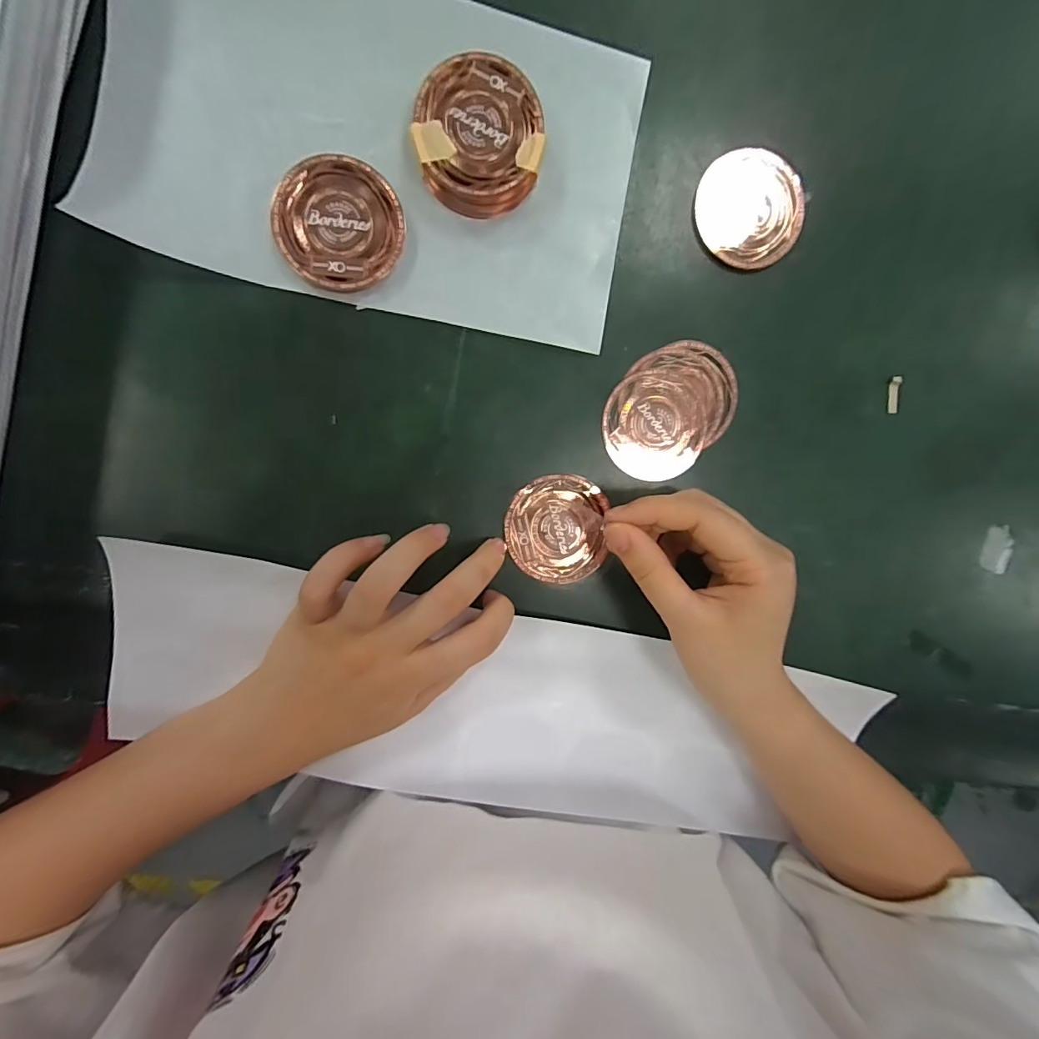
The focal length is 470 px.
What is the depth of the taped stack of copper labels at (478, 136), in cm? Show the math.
Edges: (479, 51), (479, 220)
True span: about 8.2 cm
Span in the image = 220 - 51 = 169 px
Distance = focal length * true span / span in the image = 470 * 8.2 / 169 = 22.8 cm
